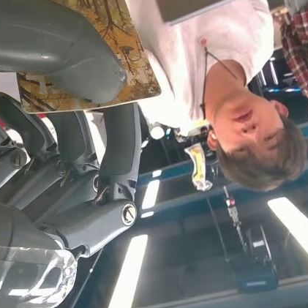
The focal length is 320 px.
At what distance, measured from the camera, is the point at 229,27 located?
953 millimetres

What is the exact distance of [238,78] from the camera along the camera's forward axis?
3.139 ft

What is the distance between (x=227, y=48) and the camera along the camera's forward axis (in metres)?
0.965

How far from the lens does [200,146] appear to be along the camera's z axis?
221.3 centimetres

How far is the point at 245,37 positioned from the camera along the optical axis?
3.207ft
